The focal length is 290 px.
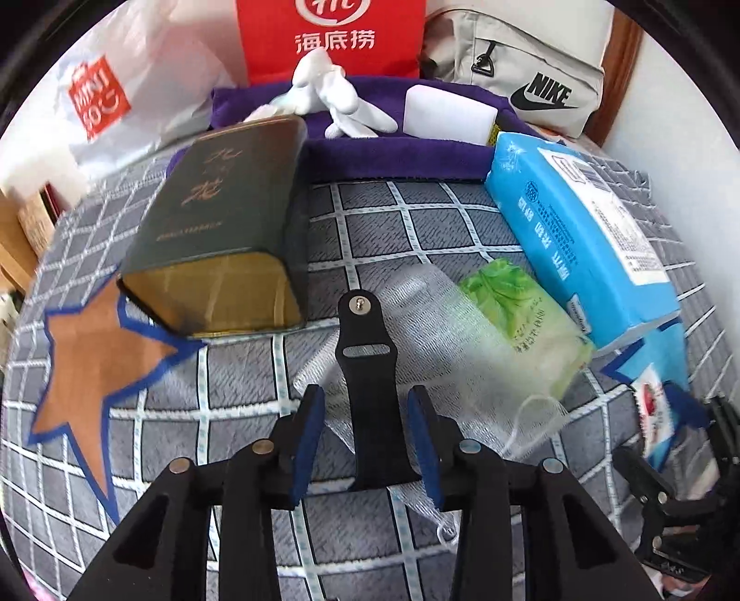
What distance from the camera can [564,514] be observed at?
0.045 meters

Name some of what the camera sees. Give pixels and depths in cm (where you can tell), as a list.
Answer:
- green tissue pack (523, 324): 11.9 cm
- purple cloth (407, 153): 17.5 cm
- large blue tissue pack (578, 222): 11.3 cm
- grey checked sheet (370, 222): 17.5 cm
- black watch strap (366, 370): 12.2 cm
- white mesh bag (416, 301)

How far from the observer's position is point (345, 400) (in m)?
0.123

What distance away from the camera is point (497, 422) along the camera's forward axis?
104 millimetres

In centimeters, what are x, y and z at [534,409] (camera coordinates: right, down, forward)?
(7.0, 3.6, 9.8)

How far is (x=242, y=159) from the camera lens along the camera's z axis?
111 mm

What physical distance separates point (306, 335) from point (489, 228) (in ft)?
0.468

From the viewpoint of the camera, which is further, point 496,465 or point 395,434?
point 395,434

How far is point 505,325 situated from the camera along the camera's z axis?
121 mm

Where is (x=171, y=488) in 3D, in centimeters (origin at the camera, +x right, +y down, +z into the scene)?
(-5.2, 4.5, 5.3)

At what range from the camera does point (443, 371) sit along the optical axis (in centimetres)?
12.4

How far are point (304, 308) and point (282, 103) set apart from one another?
0.871ft

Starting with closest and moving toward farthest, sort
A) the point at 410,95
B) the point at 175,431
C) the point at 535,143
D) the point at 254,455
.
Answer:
the point at 254,455 → the point at 175,431 → the point at 535,143 → the point at 410,95

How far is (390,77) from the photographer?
26.2 cm

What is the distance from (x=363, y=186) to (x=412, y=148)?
0.151 feet

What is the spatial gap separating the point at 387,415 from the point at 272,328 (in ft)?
0.229

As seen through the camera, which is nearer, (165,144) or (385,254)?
(385,254)

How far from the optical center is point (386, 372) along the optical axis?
0.400 feet
